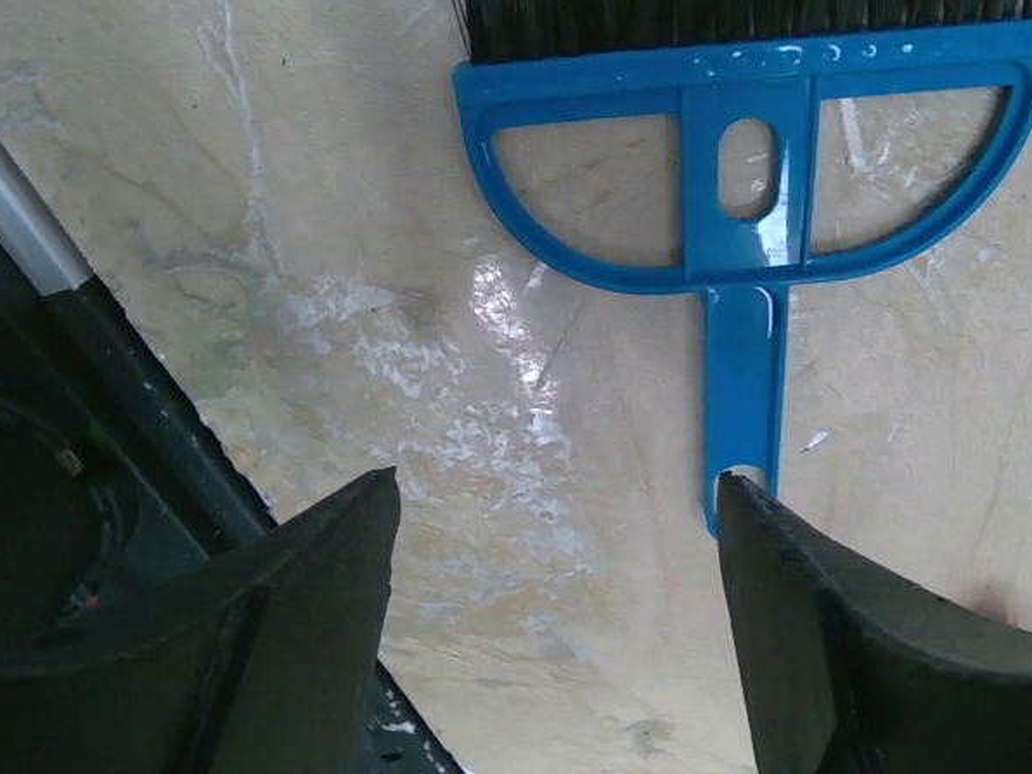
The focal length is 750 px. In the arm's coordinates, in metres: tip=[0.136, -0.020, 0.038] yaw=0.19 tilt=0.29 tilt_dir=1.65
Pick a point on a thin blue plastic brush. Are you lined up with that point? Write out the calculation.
Thin blue plastic brush: at (928, 19)
Spot straight below the gripper: (557, 388)
Gap right in the picture ≈ 0.068 m
Gap up in the picture ≈ 0.083 m
Picture right, in the arm's axes = (cos(yaw), sin(yaw)) = (cos(0.19), sin(0.19)) = (0.982, 0.189)
Picture up, in the arm's axes = (-sin(yaw), cos(yaw)) = (-0.189, 0.982)
Move = gap right × picture right + gap up × picture up = 0.068 × (0.982, 0.189) + 0.083 × (-0.189, 0.982) = (0.051, 0.094) m
New position = tip + move = (0.136, -0.020) + (0.051, 0.094) = (0.187, 0.074) m
Length of the move = √(0.051² + 0.094²) = 0.107 m
Lined up (within 0.02 m)? 0.107 ≥ 0.02, so no
